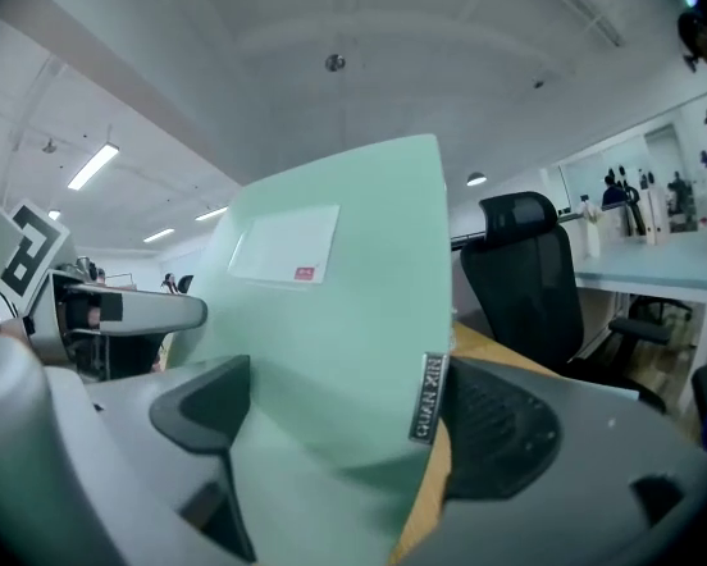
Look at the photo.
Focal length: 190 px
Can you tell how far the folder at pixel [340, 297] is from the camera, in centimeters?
9.1 cm

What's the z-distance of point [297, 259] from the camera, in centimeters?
10.4 cm

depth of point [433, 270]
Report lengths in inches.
3.1 in

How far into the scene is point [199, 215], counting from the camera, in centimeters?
404.8 cm

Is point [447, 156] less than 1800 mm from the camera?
no

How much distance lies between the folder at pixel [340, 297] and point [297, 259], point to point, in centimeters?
3.5 cm

